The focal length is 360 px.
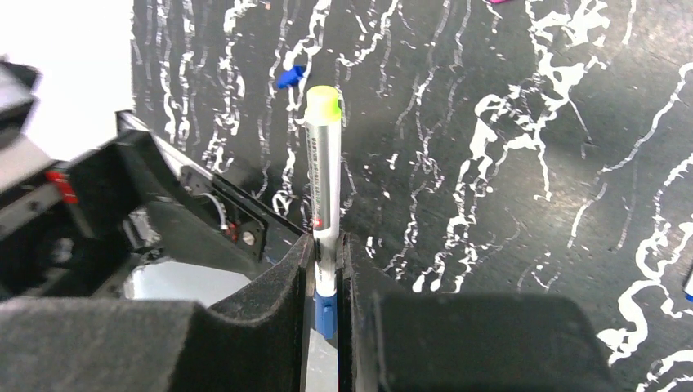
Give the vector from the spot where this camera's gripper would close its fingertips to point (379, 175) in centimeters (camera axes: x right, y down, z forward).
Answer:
(4.0, -4.1, 20.0)

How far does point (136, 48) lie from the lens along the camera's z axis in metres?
0.56

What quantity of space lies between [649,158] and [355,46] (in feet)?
0.80

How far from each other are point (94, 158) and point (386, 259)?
0.27 meters

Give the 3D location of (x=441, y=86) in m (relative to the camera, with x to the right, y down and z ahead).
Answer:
(0.078, -0.094, 0.292)

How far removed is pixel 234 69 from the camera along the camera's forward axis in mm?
434

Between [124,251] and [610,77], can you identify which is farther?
[124,251]

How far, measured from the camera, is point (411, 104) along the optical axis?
0.31 meters

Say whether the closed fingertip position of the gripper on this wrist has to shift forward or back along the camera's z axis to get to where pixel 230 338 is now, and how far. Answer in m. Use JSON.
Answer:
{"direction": "back", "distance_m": 0.107}

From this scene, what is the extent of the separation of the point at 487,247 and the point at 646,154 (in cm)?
12.7

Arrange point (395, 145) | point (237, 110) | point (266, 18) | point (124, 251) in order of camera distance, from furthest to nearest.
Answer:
point (237, 110) → point (266, 18) → point (395, 145) → point (124, 251)

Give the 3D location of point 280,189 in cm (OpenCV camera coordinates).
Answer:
(-8.2, -1.3, 44.0)

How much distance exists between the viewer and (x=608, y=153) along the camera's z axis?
0.776 feet

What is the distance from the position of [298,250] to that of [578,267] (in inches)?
9.53

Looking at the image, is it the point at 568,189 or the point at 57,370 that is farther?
the point at 568,189

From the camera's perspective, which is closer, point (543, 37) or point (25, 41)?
point (543, 37)

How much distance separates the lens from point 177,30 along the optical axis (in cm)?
48.4

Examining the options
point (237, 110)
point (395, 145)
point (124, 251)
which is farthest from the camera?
point (237, 110)

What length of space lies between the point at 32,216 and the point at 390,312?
0.22 m

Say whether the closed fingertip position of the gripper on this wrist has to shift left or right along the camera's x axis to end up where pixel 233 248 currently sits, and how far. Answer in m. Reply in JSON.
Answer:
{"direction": "left", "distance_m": 0.073}

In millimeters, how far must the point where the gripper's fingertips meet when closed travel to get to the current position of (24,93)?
153

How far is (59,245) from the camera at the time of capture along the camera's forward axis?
0.20 meters

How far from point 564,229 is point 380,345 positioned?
28.0 centimetres

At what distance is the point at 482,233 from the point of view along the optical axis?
0.30m

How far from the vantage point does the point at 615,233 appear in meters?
0.25

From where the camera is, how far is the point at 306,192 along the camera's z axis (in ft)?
1.36

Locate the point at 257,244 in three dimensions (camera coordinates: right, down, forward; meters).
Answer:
(-0.124, 0.062, 0.493)
